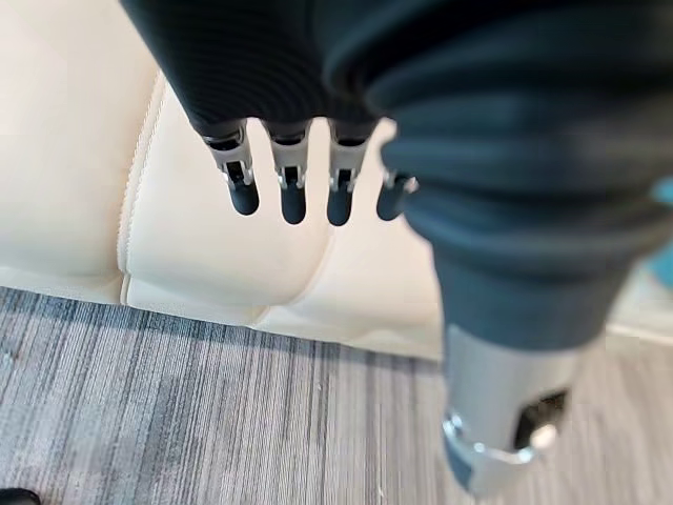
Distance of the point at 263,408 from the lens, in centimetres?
60.8 centimetres
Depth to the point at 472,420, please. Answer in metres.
0.079 metres
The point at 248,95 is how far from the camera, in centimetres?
8.2 centimetres
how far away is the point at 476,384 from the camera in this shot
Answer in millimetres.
74 millimetres
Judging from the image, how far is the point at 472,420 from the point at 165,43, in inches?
4.1 inches
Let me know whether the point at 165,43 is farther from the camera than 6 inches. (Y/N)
N
